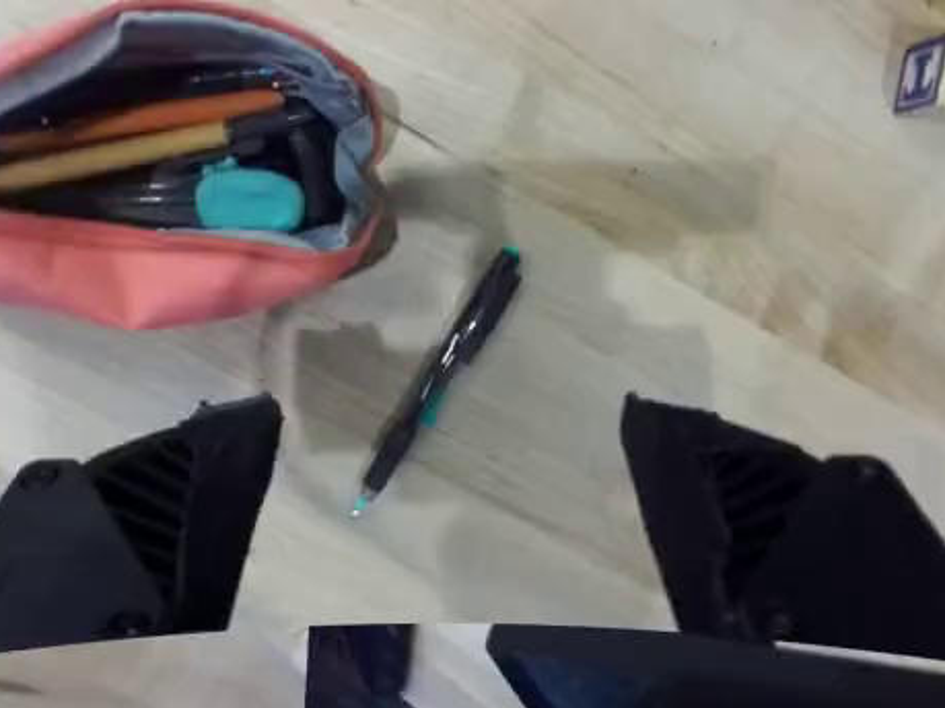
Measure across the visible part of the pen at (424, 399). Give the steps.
Physical span ~ 14.6 cm
Opposite edges: (352, 512), (519, 255)
Span in the image = sqrt((519 - 352)**2 + (512 - 255)**2) = 306 px
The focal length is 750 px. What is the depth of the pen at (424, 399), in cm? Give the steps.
Depth = focal length * physical span / span in the image = 750 * 14.6 / 306 = 35.8 cm
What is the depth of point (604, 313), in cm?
34.9
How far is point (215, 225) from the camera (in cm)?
29.9
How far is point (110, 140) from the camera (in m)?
0.29
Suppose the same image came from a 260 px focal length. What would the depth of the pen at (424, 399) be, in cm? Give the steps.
Depth = focal length * physical span / span in the image = 260 * 14.6 / 306 = 12.4 cm
